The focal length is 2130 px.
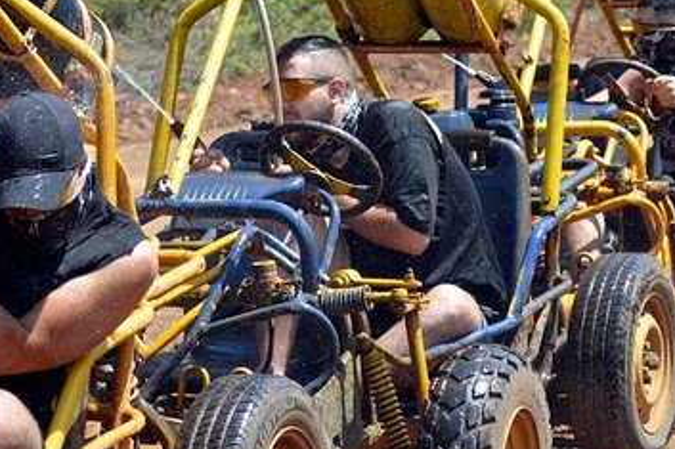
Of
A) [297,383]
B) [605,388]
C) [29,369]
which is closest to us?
[29,369]

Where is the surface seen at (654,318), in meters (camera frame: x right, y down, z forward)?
(1.06, 0.31, 7.13)

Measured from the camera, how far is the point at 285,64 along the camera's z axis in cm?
646

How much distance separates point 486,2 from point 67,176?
304 centimetres

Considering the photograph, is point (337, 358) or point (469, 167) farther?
point (469, 167)

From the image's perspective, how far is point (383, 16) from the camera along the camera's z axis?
737 centimetres

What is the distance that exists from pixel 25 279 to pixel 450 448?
1.46 meters

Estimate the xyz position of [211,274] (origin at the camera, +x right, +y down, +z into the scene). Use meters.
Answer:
(-0.33, 0.13, 5.59)

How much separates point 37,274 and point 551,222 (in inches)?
98.6

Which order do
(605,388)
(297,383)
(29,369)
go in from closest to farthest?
(29,369), (297,383), (605,388)

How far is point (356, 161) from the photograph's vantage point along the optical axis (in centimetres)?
633

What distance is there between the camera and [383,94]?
8.17 m

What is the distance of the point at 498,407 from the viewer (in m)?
5.79

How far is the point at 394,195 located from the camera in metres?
6.31

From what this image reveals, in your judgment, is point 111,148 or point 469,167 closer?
point 111,148

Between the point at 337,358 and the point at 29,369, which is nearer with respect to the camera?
the point at 29,369

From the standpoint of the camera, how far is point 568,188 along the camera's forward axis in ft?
23.7

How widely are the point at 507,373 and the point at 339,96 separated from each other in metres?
1.08

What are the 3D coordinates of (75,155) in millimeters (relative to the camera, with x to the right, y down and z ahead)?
(-570, -150, 4678)

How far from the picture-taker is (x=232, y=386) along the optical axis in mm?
5152

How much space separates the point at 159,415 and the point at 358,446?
2.43 feet

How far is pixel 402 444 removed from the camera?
591 centimetres

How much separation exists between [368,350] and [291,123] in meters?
0.70
